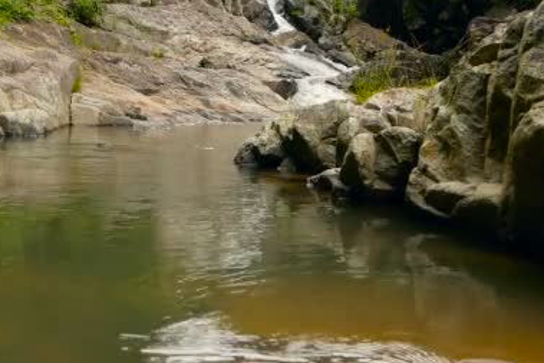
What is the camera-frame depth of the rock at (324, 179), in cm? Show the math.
Opposite edges: (307, 185), (345, 185)
Physical span across the view ≈ 38.1 cm
Apparent span = 345 - 307 = 38 px
Focal length ≈ 690 px
Depth = focal length · physical span / apparent span = 690 · 38.1 / 38 = 691.8 cm
